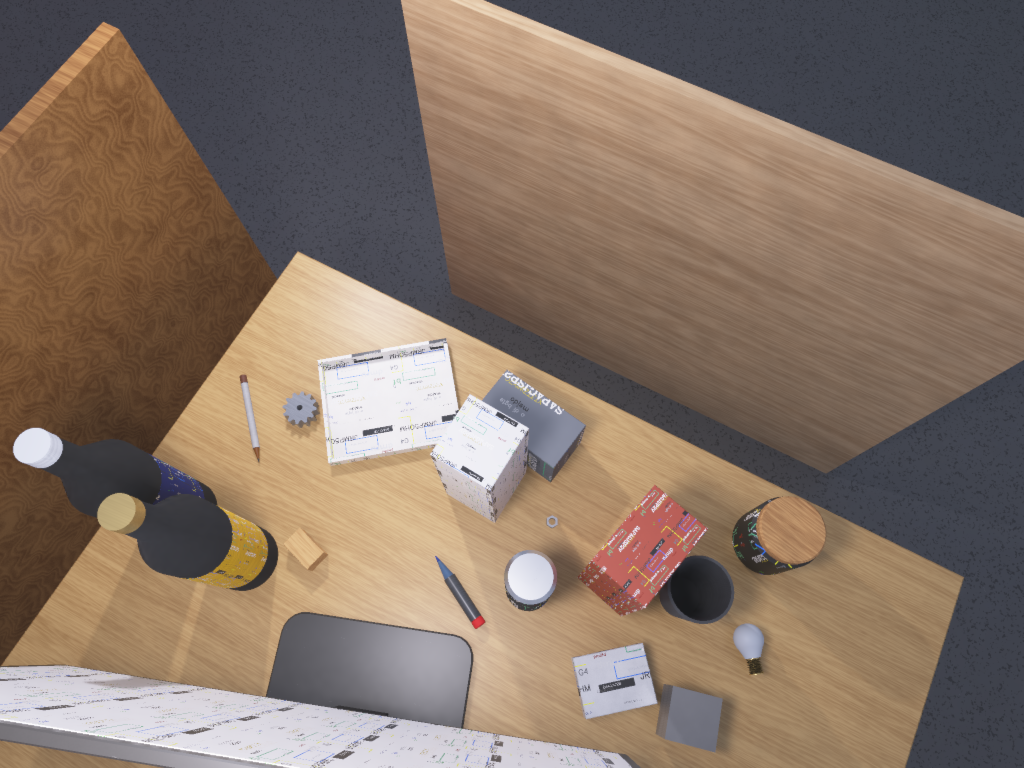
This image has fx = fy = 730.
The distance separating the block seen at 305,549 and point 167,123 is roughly 51.3 centimeters.
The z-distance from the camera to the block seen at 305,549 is 84.7 centimeters.
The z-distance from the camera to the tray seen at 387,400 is 93.1 centimeters.
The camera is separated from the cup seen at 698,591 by 84.7 centimeters.
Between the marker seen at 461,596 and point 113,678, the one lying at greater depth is the marker seen at 461,596.
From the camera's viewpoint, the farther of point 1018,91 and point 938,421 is point 1018,91.
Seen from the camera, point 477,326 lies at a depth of 175.2 centimeters.
